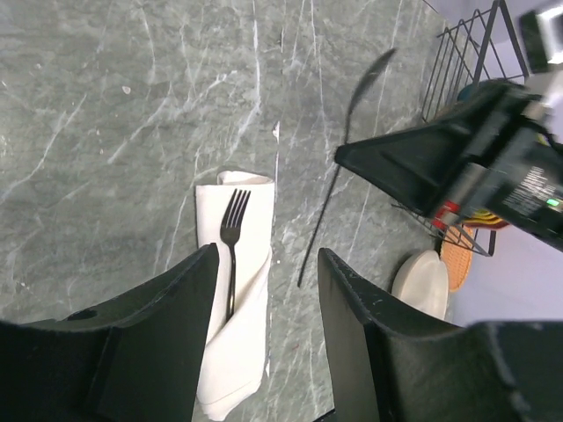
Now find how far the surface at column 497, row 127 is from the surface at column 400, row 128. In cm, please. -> About 42 centimetres
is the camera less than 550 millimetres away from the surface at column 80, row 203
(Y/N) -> Y
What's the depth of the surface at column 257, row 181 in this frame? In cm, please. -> About 40 centimetres
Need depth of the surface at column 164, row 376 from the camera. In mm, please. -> About 86 millimetres
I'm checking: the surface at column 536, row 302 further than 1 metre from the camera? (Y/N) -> N
